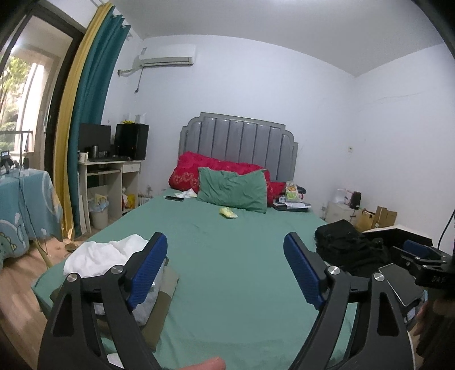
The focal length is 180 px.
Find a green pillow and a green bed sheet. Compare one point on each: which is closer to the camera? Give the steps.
Green pillow: pixel (221, 188), depth ≈ 152.9 cm
Green bed sheet: pixel (239, 306), depth ≈ 44.0 cm
Comparison: 44.0 < 152.9
Closer: green bed sheet
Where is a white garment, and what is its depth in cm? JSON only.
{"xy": [92, 258], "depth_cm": 31.8}
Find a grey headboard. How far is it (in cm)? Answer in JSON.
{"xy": [220, 136], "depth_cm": 205.0}
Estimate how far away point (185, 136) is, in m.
2.044
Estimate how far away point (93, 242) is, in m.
0.379
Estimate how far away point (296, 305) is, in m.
0.441
